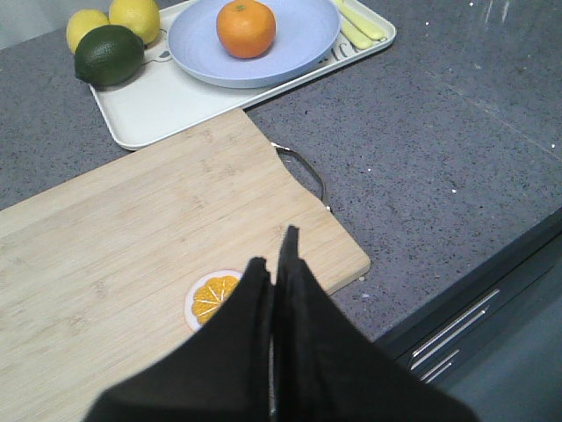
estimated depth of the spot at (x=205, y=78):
0.513 m
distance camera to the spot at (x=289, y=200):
0.395 m
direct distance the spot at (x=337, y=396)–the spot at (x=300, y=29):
0.591 m
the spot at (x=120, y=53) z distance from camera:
0.512 m
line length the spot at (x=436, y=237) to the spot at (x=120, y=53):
0.407 m
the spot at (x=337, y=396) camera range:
0.060 m
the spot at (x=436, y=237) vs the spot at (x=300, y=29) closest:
The spot at (x=436, y=237)
